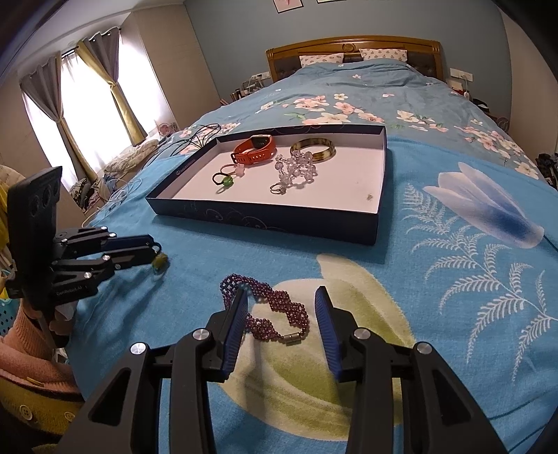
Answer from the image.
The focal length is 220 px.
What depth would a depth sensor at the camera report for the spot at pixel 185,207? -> Roughly 23 centimetres.
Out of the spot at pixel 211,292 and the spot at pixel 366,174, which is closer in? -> The spot at pixel 211,292 is in front.
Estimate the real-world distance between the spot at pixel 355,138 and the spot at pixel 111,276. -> About 33 centimetres, straight-line.
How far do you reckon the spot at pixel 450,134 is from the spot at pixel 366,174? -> Around 50 centimetres.
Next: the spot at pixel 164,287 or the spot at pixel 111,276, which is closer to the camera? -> The spot at pixel 111,276, I think.
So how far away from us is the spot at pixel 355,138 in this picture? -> Looks like 26 centimetres.
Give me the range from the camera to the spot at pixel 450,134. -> Somewhere near 41 centimetres.
